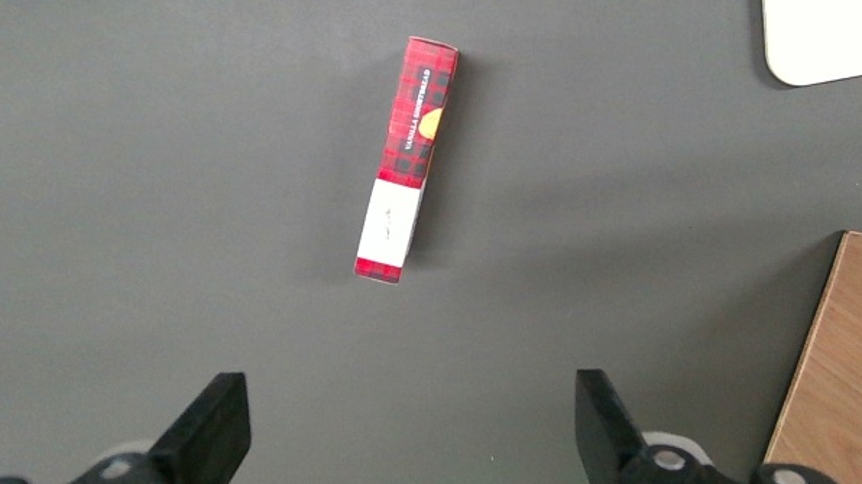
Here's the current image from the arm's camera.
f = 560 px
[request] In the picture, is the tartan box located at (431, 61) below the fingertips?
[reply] No.
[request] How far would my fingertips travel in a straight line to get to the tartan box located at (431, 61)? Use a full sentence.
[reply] The straight-line distance between the gripper tips and the tartan box located at (431, 61) is 13.4 inches.
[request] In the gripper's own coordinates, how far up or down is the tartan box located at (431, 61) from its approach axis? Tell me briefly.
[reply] Move 4.4 inches up.
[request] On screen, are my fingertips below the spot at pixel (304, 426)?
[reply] No.
